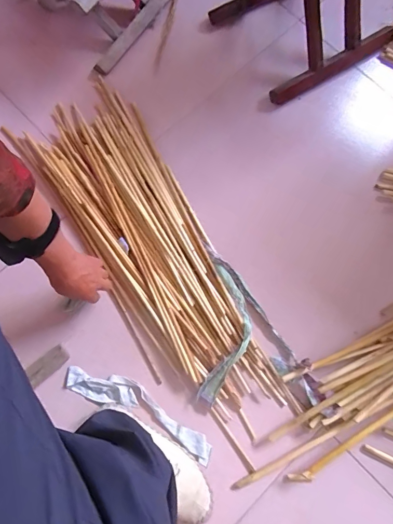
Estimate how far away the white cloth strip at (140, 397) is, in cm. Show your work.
Edge pixels: (68, 367), (211, 447)
Physical size ≈ 28.7 cm
Apparent size = √((211 − 68)² + (447 − 367)²) = 164 px
Focal length ≈ 370 px
Depth = focal length × physical size ÷ apparent size = 370 × 28.7 ÷ 164 = 64.8 cm
